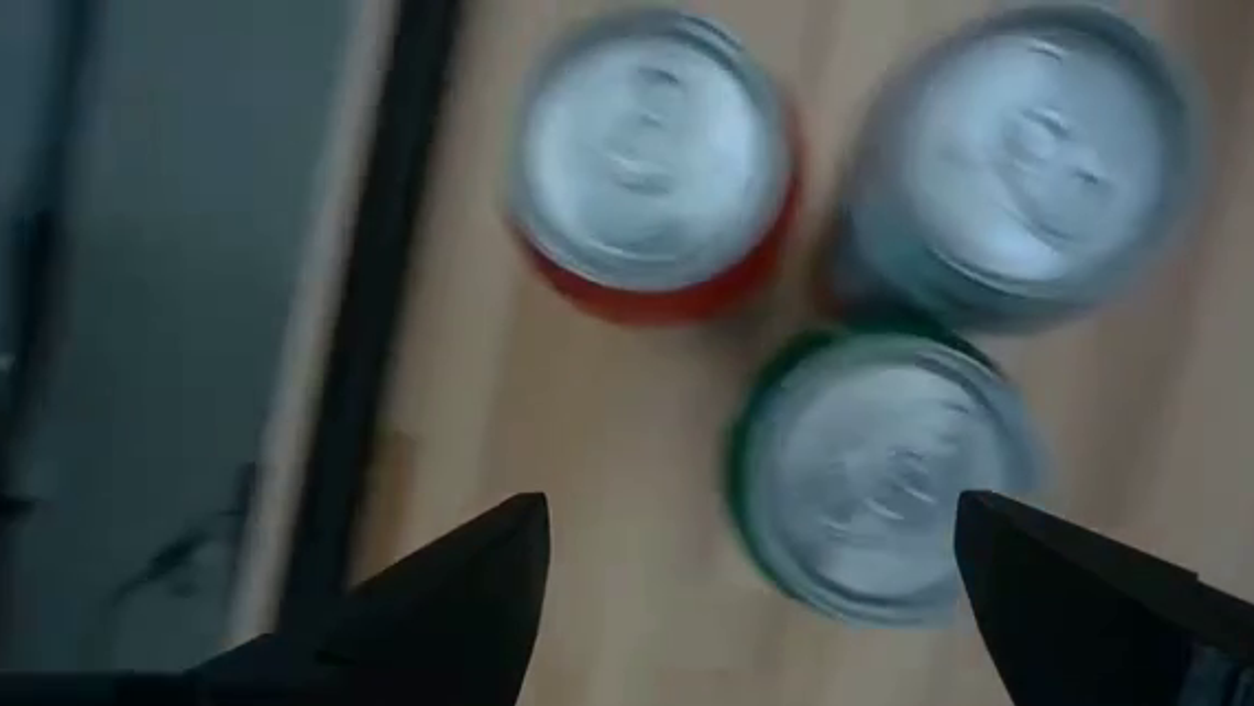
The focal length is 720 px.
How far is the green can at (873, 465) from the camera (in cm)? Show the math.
Physical span ≈ 5.5 cm
Opposite edges: (788, 595), (952, 347)
Span in the image = √((952 − 788)² + (595 − 347)²) = 297 px
Depth = focal length × physical span / span in the image = 720 × 5.5 / 297 = 13.3 cm
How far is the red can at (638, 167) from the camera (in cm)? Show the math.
Physical span ≈ 5.3 cm
Opposite edges: (511, 167), (797, 167)
Span in the image = 797 − 511 = 286 px
Depth = focal length × physical span / span in the image = 720 × 5.3 / 286 = 13.3 cm
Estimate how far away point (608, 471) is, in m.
0.258
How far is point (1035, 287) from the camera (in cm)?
13.0
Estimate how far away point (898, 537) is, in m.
0.130
